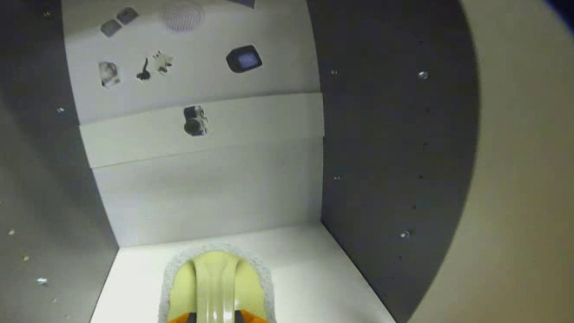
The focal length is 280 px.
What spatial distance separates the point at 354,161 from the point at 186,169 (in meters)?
0.226

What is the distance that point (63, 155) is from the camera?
26.2 cm

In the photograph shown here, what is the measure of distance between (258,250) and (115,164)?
0.251m

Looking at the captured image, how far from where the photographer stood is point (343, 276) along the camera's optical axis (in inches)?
13.27

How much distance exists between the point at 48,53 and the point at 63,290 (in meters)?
0.326

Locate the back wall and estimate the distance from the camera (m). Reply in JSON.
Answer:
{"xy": [208, 195], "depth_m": 0.402}

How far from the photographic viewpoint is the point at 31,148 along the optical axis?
7.80 inches

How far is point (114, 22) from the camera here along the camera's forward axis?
0.289m

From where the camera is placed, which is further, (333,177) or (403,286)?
(333,177)

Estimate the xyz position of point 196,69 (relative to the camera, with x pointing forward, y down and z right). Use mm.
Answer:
(347, -144, -111)

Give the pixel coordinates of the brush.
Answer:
[219,299]

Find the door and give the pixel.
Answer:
[530, 221]

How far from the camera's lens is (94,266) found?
10.94 inches

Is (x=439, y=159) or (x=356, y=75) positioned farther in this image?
(x=356, y=75)

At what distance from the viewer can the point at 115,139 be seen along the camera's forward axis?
33.4 centimetres

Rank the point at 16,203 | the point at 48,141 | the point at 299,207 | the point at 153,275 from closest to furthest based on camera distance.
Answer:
the point at 16,203 < the point at 48,141 < the point at 153,275 < the point at 299,207

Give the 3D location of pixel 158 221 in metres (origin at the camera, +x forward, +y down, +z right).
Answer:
(0.389, 0.103, -0.192)

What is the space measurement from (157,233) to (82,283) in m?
0.165

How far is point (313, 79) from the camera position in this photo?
0.397 meters

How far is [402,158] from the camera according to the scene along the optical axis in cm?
25.6
